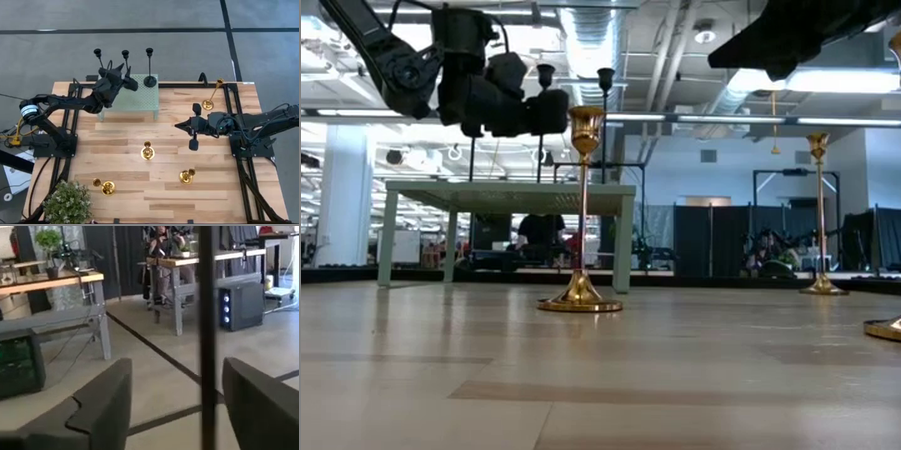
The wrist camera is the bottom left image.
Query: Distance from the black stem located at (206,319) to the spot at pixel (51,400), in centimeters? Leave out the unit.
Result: 244.7
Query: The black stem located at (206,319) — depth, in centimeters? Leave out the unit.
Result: 9.2
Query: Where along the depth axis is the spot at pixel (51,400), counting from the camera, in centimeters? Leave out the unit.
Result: 236.0
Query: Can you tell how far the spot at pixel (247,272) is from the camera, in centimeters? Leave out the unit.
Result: 369.6
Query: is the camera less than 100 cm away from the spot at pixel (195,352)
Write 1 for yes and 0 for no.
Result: 0
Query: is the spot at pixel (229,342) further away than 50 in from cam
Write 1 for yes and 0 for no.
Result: 1
